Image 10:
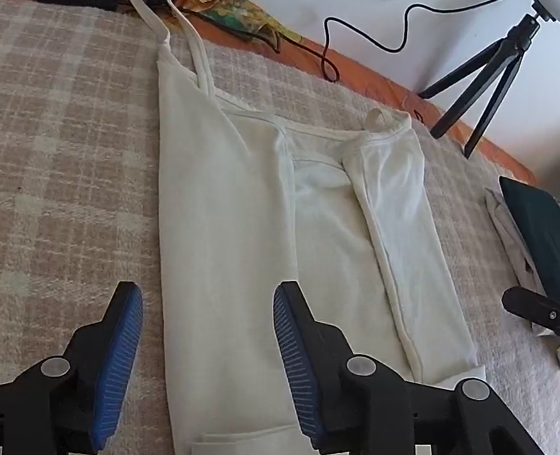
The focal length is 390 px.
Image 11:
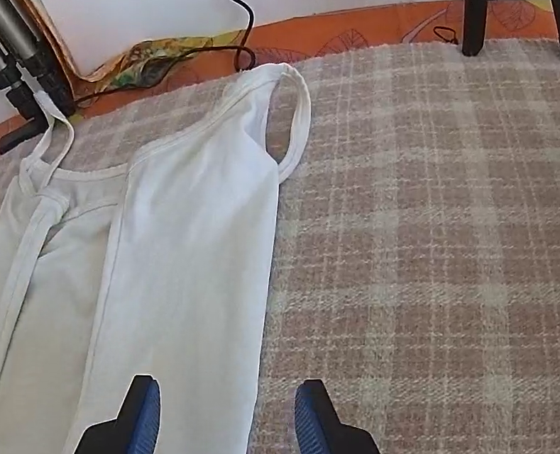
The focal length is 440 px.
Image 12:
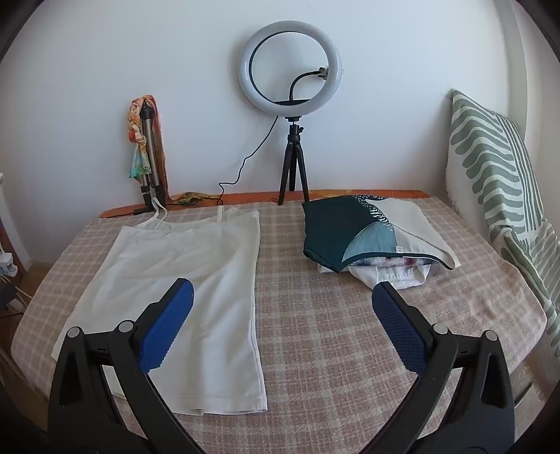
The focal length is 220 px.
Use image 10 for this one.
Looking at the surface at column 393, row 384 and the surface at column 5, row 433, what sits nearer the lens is the surface at column 5, row 433.
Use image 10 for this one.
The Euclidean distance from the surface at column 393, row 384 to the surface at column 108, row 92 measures 21.6 centimeters.
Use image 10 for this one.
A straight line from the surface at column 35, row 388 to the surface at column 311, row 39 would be 43.2 centimeters long.
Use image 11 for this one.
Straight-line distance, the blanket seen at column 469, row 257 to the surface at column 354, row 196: 6.3 centimeters.
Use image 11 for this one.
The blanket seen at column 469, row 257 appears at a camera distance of 17.0 centimeters.
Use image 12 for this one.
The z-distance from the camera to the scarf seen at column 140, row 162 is 49.0 centimeters.
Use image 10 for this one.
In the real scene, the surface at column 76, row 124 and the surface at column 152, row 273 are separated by 9.3 centimeters, point to point.
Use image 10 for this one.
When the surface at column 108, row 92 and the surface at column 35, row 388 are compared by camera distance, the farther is the surface at column 108, row 92.
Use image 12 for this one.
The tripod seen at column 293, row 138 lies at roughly 50.4 centimeters from the camera.
